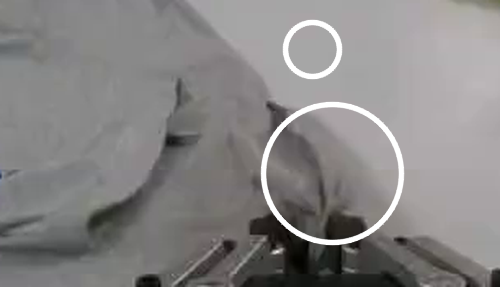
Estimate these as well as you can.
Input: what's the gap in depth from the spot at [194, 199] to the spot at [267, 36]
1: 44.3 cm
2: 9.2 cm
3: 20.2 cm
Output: 3
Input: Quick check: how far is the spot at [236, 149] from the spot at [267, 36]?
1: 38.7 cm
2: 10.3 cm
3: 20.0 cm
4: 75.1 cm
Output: 3
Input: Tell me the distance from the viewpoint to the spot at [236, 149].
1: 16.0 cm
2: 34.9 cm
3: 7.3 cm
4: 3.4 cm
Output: 2
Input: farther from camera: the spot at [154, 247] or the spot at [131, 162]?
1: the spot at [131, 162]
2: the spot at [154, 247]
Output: 1
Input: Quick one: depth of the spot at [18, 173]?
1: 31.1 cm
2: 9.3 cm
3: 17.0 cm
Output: 1
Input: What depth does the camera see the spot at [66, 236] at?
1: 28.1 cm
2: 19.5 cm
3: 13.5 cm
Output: 1
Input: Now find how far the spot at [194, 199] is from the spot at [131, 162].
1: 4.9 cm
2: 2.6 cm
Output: 1
